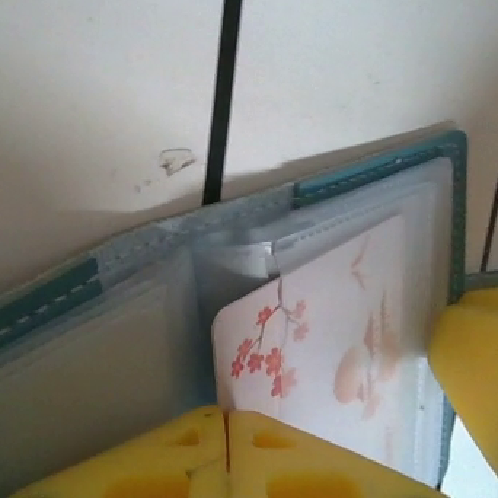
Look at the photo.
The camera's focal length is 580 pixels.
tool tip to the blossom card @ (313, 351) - 2.9 centimetres
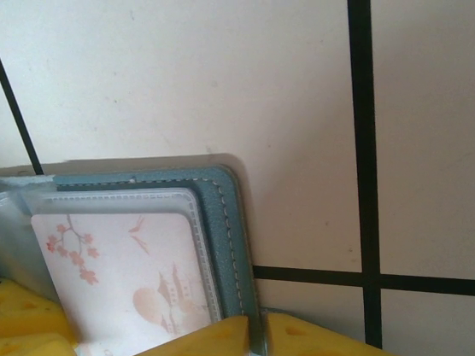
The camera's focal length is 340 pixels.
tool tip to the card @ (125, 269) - 4.2 centimetres
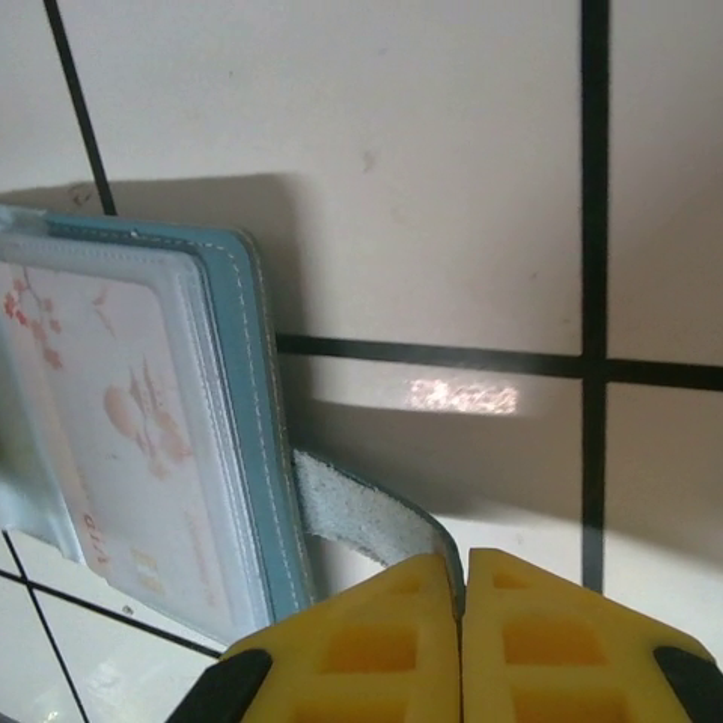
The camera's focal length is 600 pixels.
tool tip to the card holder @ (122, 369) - 8.0 centimetres
